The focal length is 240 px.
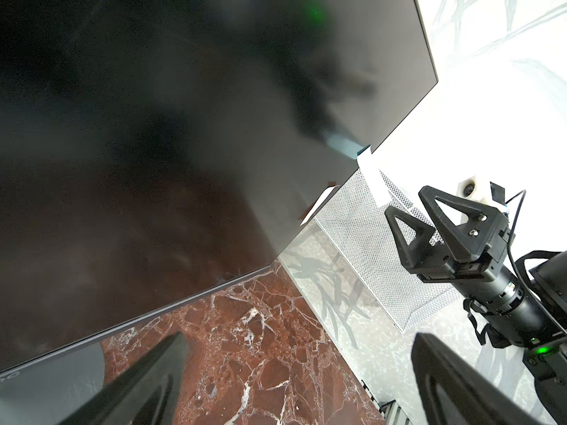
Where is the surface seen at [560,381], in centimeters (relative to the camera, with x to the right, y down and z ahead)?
(26.6, 15.2, 21.2)

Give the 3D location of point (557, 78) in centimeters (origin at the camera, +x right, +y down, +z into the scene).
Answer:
(49.6, -22.7, 39.6)

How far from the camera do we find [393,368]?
62.7 centimetres

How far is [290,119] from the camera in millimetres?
160

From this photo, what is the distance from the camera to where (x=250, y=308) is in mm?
575

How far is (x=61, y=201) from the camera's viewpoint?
0.115 metres

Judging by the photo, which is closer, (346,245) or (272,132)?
(272,132)

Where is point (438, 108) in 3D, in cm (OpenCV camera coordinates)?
(35.0, -21.9, 51.3)

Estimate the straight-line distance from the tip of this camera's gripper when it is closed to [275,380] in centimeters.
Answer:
48.5

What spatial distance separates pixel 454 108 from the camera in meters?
0.494

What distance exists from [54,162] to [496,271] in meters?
0.333

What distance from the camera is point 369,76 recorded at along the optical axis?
17.3 centimetres

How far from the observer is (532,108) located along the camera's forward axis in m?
0.419

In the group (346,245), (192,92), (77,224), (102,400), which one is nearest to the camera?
(102,400)

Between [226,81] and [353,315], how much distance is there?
0.701 m

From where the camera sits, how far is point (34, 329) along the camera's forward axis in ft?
0.583

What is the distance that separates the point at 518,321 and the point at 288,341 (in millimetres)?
443

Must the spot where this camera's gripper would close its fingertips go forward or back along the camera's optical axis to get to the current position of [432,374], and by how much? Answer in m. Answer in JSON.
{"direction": "back", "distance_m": 0.017}

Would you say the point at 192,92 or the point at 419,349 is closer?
the point at 419,349

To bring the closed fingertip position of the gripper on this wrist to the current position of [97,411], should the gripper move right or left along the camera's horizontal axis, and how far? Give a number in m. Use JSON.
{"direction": "left", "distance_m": 0.052}

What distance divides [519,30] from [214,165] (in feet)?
2.076

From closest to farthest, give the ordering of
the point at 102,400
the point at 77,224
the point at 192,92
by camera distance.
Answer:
1. the point at 102,400
2. the point at 192,92
3. the point at 77,224

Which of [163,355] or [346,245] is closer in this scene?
[163,355]

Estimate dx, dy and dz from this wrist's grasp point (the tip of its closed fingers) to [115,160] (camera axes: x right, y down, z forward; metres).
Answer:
(-0.083, -0.072, 0.019)

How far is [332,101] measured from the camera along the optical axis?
0.564 ft

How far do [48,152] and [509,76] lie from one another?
67.1cm

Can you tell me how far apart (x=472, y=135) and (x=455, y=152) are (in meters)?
0.043
